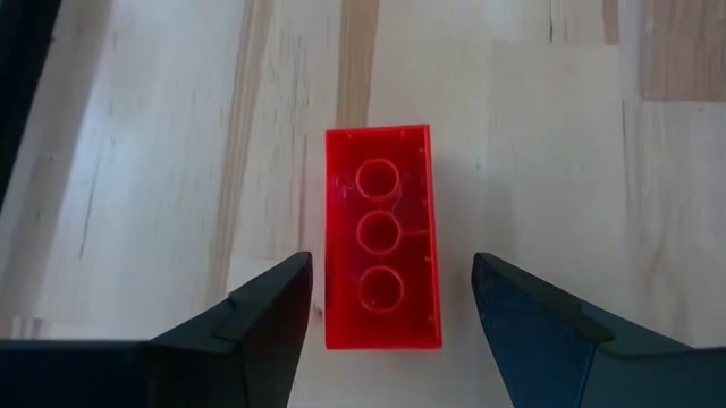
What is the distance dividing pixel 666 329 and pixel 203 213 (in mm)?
161

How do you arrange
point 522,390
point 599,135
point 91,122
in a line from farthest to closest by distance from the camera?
point 91,122 → point 599,135 → point 522,390

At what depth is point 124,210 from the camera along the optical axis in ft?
0.458

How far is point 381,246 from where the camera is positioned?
10.6 centimetres

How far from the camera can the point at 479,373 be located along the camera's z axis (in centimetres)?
11.7

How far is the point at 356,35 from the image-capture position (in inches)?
5.72

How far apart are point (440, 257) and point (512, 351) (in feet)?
0.144

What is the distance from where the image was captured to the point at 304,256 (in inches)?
3.94

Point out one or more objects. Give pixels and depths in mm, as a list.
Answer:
- red block [380, 249]: 106 mm

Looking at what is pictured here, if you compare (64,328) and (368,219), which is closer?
(368,219)

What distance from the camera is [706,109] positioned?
12.7cm

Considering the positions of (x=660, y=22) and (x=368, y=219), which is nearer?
(x=368, y=219)

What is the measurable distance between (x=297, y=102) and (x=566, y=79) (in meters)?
0.100

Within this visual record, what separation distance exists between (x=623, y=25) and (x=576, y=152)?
0.177 feet

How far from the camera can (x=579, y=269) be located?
12.0cm

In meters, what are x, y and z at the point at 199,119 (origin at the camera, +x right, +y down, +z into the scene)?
(-0.066, -0.035, 0.144)

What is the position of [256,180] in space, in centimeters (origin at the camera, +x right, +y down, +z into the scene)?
(-4.1, -1.0, 13.7)

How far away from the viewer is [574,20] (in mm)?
138
